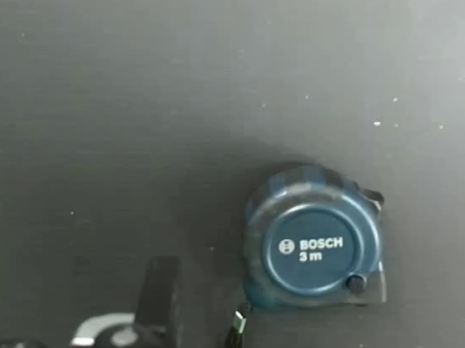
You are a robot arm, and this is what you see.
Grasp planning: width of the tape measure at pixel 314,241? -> Maybe 5.6 cm.
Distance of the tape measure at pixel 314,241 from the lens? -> The tape measure at pixel 314,241 sits about 25.6 cm away.
